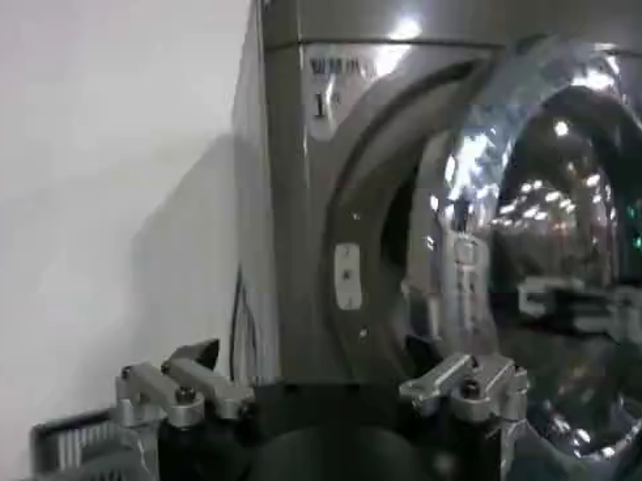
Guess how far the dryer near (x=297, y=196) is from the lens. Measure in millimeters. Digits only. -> 552
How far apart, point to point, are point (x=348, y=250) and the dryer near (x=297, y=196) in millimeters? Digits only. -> 95
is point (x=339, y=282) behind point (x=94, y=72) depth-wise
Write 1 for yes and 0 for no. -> 0
